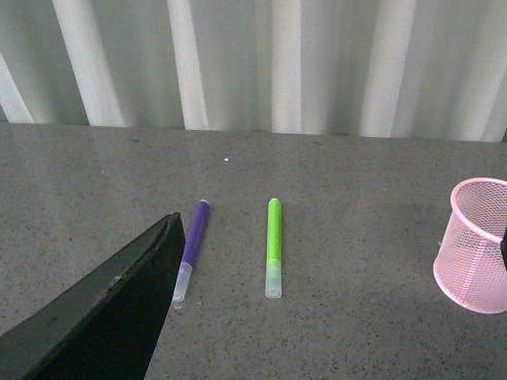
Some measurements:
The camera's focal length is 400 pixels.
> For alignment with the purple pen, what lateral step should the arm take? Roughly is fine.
That's 13 centimeters left.
